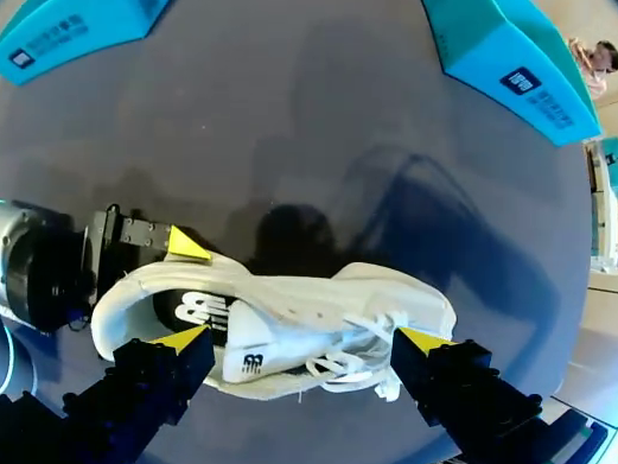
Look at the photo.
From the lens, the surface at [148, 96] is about twenty centimetres away.
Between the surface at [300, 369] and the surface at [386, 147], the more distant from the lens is the surface at [386, 147].
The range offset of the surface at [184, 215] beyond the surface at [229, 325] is ten centimetres.
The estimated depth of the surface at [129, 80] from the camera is twenty centimetres.
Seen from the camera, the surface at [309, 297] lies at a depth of fifteen centimetres.
